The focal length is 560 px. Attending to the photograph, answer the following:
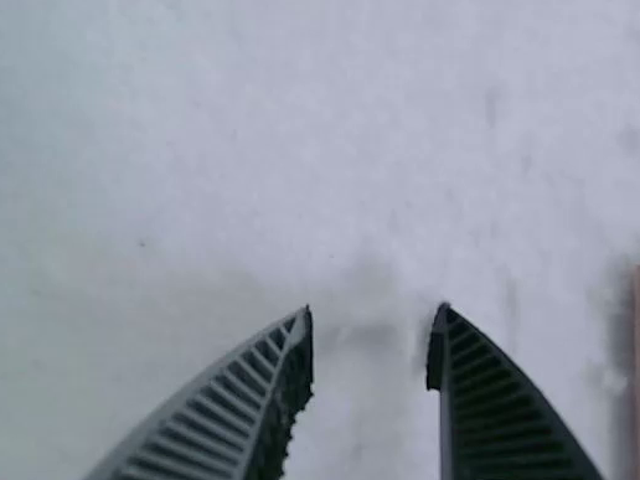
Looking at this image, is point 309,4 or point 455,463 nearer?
point 455,463

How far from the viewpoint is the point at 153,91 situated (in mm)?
139

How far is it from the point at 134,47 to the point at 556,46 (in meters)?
0.101

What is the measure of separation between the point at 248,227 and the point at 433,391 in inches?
2.34

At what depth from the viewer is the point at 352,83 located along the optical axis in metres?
0.134

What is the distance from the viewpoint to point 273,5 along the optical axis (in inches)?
5.32

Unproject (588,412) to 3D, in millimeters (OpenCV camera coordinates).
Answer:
(63, 41, 131)

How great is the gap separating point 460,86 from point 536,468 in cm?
8.5

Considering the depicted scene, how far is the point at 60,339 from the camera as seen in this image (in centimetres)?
14.3

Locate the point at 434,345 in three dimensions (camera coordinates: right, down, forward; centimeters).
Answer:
(2.4, 2.2, 11.8)

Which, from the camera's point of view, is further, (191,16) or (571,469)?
(191,16)

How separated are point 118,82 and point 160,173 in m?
0.024

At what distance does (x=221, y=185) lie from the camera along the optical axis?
13.8 centimetres

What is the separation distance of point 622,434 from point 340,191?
0.289 feet

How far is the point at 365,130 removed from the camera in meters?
0.134

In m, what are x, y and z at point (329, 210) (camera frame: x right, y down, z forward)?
(0.002, -0.007, 0.135)

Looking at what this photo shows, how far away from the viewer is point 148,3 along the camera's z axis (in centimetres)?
13.8

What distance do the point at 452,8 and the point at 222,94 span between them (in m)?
0.059

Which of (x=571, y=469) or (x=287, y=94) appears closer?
(x=571, y=469)

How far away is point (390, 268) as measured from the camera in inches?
5.30

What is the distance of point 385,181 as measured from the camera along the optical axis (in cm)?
13.4
